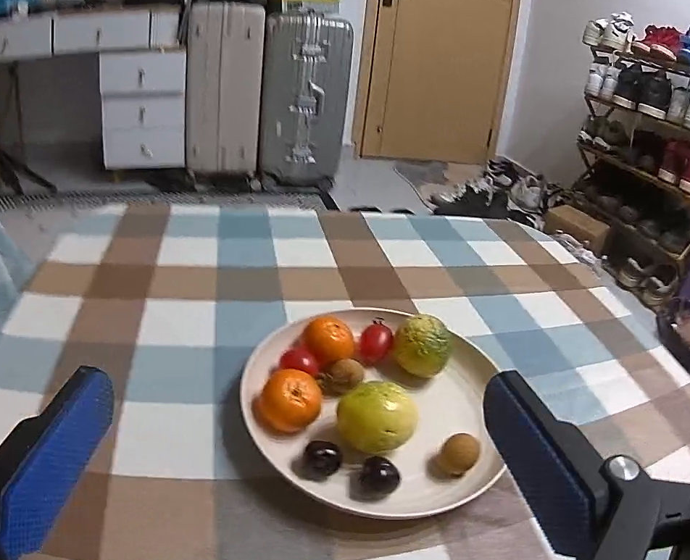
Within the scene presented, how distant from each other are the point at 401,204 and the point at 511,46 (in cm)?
141.9

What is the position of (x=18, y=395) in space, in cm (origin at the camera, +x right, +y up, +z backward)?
(-24.3, -9.5, -26.3)

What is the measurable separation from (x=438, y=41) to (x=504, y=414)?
2.609 metres

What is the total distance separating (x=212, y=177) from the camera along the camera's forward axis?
1.826m

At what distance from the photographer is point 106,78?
143.6 cm

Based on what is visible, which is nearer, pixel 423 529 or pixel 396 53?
pixel 423 529

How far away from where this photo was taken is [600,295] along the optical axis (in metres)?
0.529

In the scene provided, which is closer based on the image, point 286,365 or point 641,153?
point 286,365

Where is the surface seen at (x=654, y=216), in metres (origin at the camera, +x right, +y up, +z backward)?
(1.260, 0.217, -1.468)

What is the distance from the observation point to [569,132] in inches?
84.87

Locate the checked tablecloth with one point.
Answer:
(180, 295)

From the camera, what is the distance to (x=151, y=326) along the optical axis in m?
0.367

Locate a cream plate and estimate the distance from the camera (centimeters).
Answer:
[462, 404], 33.7 centimeters

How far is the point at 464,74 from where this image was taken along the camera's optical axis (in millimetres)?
2412

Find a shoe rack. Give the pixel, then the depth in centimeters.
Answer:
(658,136), 139.2 centimeters

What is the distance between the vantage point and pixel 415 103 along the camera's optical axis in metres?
2.439

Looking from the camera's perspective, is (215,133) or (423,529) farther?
(215,133)

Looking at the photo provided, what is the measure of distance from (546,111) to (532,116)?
5.62 inches

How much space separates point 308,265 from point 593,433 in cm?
34.4

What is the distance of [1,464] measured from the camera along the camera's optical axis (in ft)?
0.198
